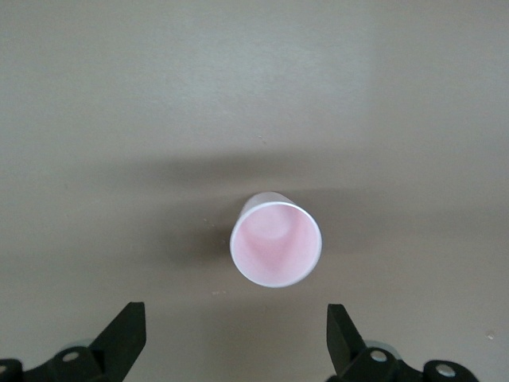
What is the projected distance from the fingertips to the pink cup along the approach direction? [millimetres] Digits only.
181

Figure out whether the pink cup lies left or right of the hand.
right

